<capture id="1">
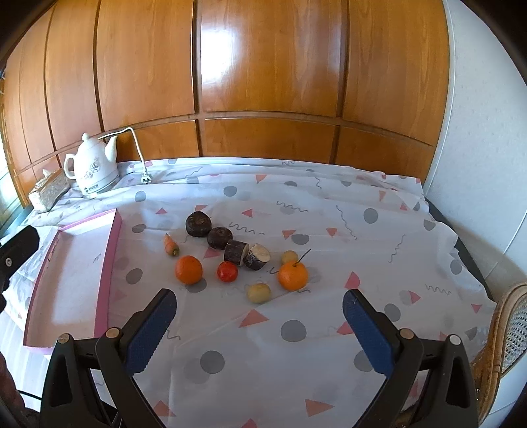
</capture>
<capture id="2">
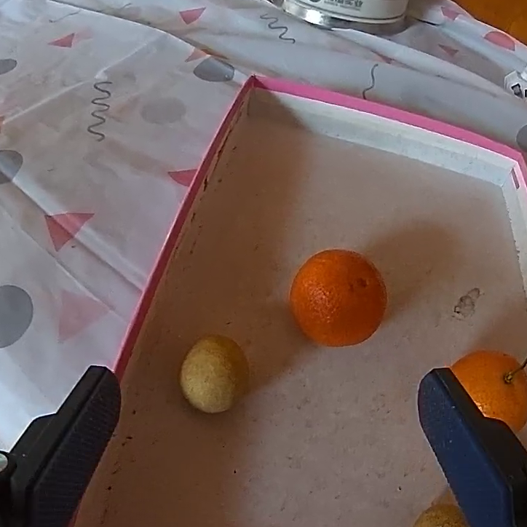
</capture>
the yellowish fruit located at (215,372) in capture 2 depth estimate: 6 inches
